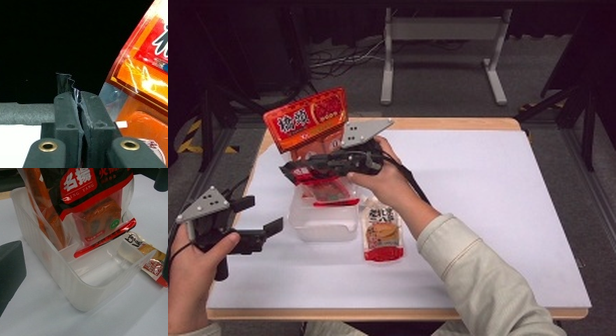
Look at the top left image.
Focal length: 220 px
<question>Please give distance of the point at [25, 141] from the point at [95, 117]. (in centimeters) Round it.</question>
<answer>~28 cm</answer>
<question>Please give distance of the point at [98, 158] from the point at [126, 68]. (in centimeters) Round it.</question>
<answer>~12 cm</answer>
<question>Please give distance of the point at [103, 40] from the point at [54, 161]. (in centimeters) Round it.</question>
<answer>~109 cm</answer>
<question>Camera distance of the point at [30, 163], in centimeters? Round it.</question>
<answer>~6 cm</answer>
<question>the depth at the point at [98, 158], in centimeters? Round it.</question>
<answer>~8 cm</answer>
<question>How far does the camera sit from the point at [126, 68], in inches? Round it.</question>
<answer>~7 in</answer>
